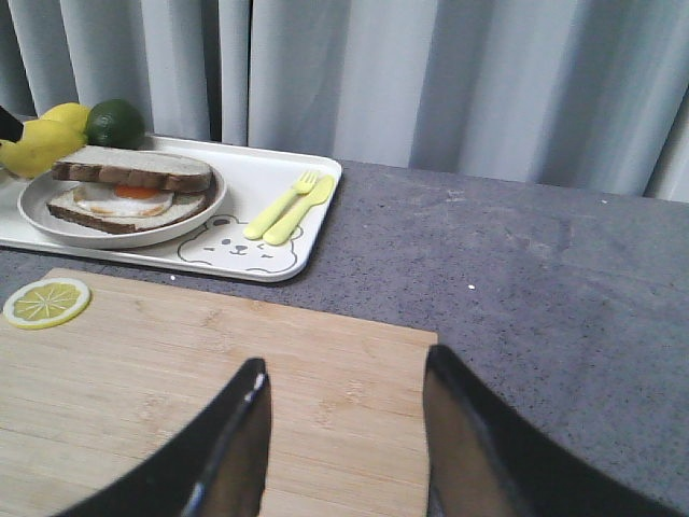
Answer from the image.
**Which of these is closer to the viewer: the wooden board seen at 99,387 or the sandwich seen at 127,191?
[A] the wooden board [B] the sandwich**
A

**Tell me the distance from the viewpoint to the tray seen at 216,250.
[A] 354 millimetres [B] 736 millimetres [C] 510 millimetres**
C

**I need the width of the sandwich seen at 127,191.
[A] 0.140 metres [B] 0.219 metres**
A

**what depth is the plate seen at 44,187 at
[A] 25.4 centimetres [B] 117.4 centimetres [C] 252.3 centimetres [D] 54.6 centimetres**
D

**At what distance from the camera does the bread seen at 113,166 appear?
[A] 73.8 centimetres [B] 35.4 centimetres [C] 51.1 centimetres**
C

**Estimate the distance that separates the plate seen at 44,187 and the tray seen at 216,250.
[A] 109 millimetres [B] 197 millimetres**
B

